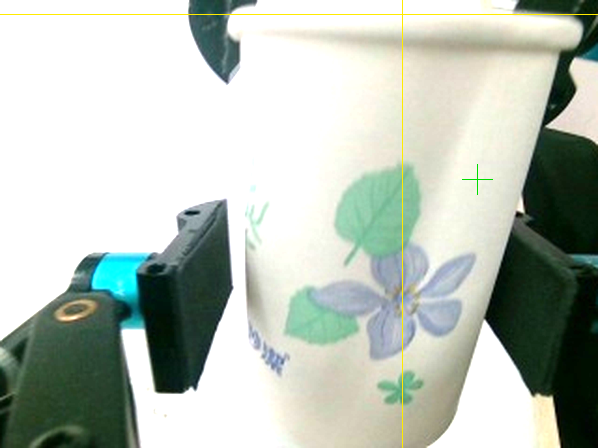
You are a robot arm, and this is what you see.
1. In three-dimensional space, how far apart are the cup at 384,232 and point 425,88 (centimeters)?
2 centimeters
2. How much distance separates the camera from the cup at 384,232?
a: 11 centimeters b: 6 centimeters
b
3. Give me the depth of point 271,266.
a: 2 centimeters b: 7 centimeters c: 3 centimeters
b
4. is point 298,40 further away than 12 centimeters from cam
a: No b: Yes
a
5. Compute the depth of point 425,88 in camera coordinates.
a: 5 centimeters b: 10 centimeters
a
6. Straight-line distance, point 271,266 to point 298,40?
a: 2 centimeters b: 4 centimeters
b
